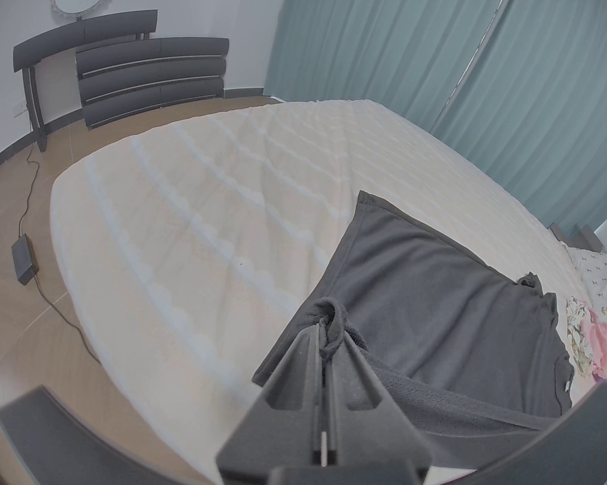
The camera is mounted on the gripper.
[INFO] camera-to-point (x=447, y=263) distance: 267 millimeters.
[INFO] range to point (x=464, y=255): 289 millimeters.
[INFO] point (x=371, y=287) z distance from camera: 215 millimeters.
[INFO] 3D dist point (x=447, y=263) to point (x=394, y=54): 1626 millimeters.
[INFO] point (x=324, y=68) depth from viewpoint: 1381 millimeters.
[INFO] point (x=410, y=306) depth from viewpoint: 209 millimeters.
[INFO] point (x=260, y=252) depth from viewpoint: 213 millimeters.
